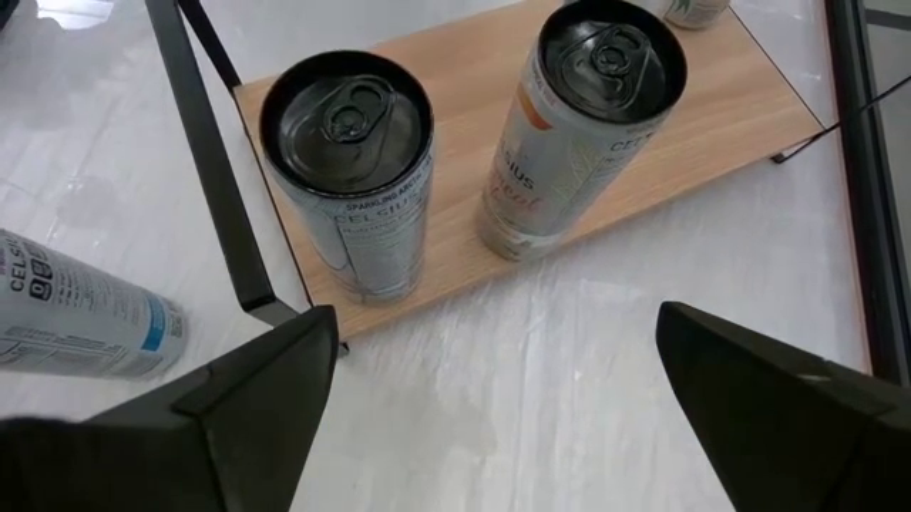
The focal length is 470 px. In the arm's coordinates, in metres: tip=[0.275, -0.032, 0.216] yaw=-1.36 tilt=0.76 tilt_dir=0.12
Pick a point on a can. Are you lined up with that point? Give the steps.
Can: pixel (346, 121)
Spot straight below the gripper: (442, 412)
Offset right in the image ≈ -0.044 m
Offset up in the image ≈ 0.073 m
Image right, in the arm's axes = (cos(yaw), sin(yaw)) = (cos(-1.36), sin(-1.36)) = (0.209, -0.978)
Image up, in the arm's axes = (-sin(yaw), cos(yaw)) = (0.978, 0.209)
Move = offset right · image right + offset up · image up = -0.044 · (0.209, -0.978) + 0.073 · (0.978, 0.209) = (0.062, 0.058) m
Target = tip + move = (0.275, -0.032) + (0.062, 0.058) = (0.337, 0.026) m
Length of the move = √(0.062² + 0.058²) = 0.085 m
Lined up (within 0.02 m)? 0.085 ≥ 0.02, so no
